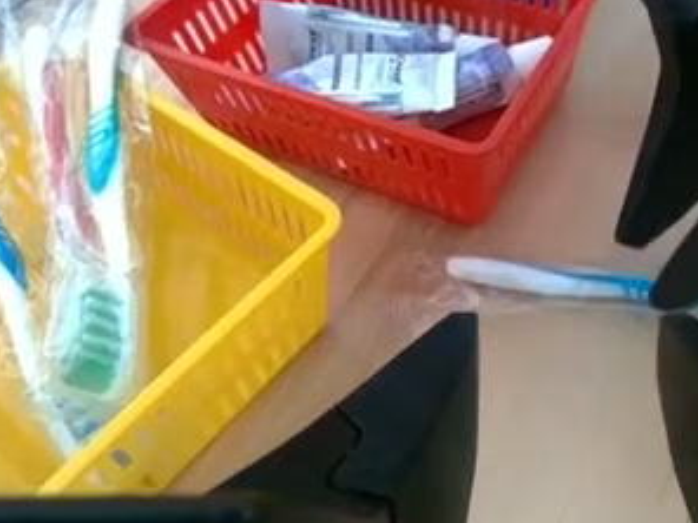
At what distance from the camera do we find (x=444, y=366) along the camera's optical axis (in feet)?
0.29

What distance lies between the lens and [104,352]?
0.22 metres

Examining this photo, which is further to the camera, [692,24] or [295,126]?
[295,126]

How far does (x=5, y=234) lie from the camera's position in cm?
25.8

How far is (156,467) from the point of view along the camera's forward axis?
0.770 ft

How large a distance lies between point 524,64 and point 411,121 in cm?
5.2

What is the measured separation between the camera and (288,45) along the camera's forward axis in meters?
0.33

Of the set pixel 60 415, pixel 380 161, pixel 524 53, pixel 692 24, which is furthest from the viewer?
pixel 524 53

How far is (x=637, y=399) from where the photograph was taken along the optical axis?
230 millimetres

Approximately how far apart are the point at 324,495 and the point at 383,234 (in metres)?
0.23

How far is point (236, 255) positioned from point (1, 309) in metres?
0.08

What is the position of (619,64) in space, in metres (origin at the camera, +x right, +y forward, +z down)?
(0.118, 0.318, -0.087)

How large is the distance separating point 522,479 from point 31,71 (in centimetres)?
20.4

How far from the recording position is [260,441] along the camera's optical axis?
0.822 feet

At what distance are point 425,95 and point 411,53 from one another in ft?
0.09

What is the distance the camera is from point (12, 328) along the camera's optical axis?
24.1 cm

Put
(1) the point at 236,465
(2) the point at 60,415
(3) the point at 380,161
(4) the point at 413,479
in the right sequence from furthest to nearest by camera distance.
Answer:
(3) the point at 380,161 > (1) the point at 236,465 > (2) the point at 60,415 > (4) the point at 413,479

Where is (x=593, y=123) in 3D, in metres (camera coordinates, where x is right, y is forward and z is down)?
(0.100, 0.300, -0.057)

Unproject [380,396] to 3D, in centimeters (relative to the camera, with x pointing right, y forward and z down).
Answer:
(0.4, 8.0, 1.4)

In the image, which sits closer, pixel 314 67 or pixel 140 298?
pixel 140 298

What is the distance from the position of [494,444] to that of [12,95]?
191 millimetres

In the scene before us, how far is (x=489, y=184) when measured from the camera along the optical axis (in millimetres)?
259

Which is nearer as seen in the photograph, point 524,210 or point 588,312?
point 588,312
